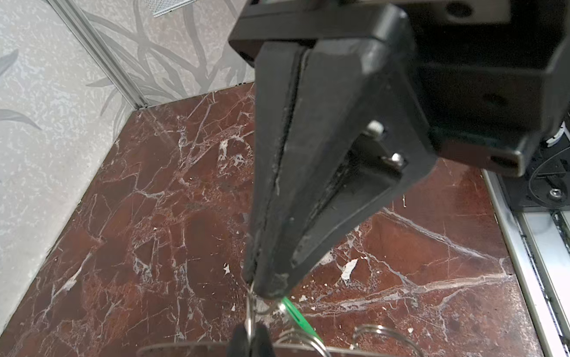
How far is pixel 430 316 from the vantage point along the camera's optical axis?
11.89 inches

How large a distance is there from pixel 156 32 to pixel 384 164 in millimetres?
721

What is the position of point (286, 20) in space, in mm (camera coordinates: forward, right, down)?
(99, 0, -50)

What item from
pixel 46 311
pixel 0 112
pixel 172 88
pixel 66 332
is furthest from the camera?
pixel 172 88

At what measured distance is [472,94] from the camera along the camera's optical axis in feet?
0.296

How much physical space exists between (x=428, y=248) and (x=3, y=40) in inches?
30.95

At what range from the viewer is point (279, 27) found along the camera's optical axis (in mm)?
100

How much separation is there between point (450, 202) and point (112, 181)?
23.73 inches

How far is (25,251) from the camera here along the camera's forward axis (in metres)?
0.510

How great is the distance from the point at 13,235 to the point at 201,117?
16.32 inches

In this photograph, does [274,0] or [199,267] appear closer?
[274,0]

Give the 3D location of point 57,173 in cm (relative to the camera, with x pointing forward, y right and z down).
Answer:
(58.1, -49.4, -0.9)

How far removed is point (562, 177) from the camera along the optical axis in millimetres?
333

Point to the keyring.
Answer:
(180,350)

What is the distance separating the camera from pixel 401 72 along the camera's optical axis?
8.2cm

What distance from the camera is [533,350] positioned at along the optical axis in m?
0.270

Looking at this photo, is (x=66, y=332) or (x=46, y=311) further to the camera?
(x=46, y=311)

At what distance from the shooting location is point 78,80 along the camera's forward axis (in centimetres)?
64.6
